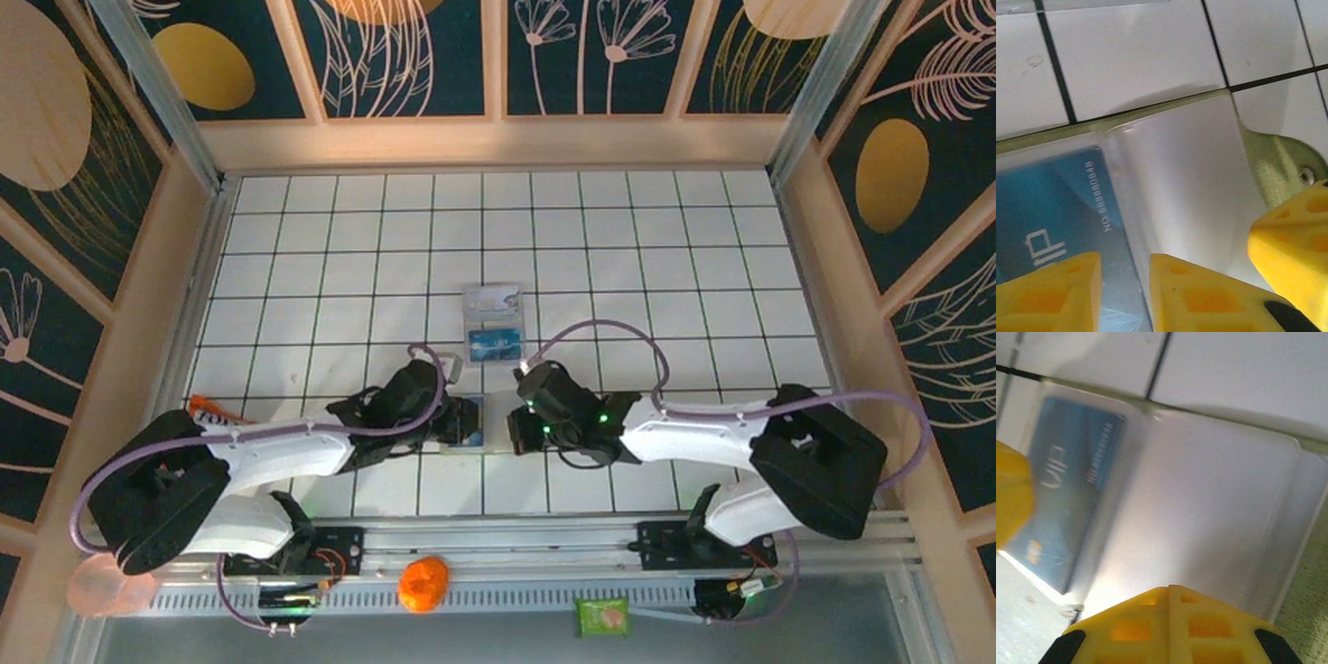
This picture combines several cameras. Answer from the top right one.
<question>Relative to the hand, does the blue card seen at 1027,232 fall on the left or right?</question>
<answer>left</answer>
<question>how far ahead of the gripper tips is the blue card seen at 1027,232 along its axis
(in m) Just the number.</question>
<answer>0.013</answer>
